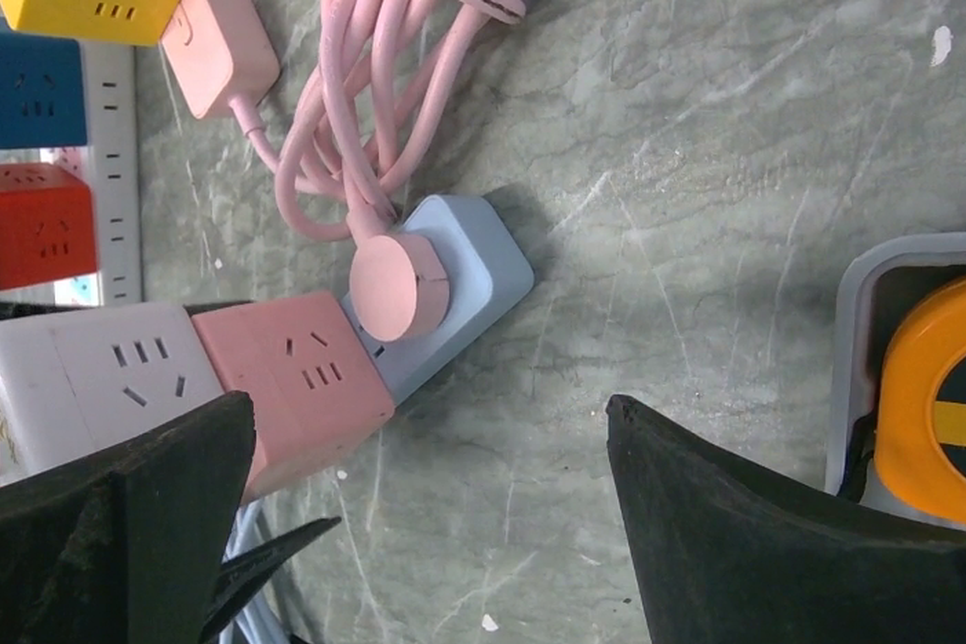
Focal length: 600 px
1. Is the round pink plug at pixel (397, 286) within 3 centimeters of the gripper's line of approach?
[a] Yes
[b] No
a
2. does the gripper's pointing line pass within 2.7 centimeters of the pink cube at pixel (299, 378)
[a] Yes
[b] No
b
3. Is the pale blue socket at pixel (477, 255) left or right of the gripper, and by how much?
1.4 centimeters right.
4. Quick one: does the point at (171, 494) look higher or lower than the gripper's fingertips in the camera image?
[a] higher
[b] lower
b
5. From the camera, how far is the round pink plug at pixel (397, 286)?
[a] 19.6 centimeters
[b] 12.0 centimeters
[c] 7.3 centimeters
a
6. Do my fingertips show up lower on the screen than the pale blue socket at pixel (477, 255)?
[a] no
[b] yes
b
